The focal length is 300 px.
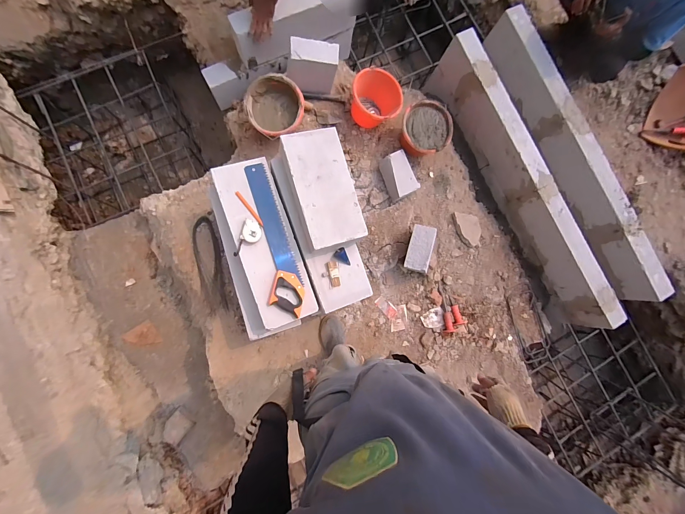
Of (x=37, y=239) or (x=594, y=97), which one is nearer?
(x=37, y=239)

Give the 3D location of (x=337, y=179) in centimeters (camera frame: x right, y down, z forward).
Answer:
(-1.8, -26.4, 102.9)

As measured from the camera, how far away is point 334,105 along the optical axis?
4.664 ft

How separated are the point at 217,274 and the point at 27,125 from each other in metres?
1.377

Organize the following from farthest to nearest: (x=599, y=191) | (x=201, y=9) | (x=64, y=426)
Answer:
(x=201, y=9) > (x=599, y=191) > (x=64, y=426)

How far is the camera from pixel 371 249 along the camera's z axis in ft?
4.577

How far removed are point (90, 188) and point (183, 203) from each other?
129.7 centimetres

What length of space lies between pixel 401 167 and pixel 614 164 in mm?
1261

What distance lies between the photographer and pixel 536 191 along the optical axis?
4.545ft

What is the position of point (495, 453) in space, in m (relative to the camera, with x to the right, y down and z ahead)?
(0.137, 0.175, 0.268)

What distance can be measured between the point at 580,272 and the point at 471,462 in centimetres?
149.2

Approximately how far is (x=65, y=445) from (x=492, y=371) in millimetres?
1763

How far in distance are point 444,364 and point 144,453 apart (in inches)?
55.15

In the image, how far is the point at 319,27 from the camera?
1.404m

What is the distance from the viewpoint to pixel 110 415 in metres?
1.218

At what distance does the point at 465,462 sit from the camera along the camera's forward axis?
0.254m

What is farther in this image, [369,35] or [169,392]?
[369,35]

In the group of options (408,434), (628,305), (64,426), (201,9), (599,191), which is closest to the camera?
(408,434)

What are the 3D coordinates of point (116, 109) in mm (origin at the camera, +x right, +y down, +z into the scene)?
(-1612, -1056, 2154)

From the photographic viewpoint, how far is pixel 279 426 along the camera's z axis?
0.529 metres

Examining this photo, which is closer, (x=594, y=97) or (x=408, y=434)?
(x=408, y=434)

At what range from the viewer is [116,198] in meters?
2.086

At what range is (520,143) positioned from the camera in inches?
54.14
